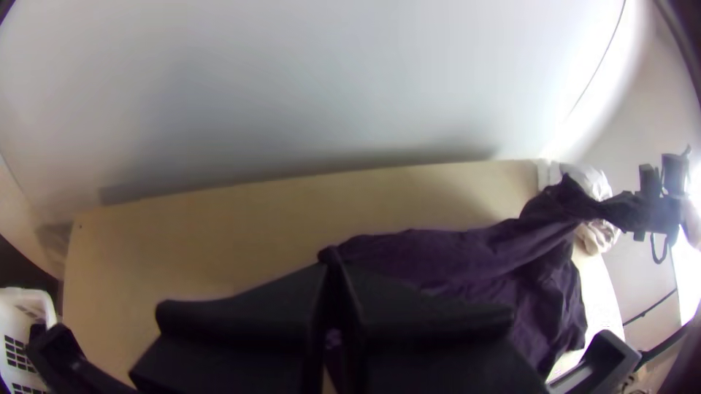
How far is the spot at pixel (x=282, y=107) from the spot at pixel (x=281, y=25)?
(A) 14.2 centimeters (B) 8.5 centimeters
(A) 14.2 centimeters
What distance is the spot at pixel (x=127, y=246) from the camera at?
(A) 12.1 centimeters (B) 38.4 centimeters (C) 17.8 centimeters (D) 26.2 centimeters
(D) 26.2 centimeters
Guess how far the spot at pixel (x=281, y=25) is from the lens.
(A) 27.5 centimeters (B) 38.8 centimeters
(A) 27.5 centimeters
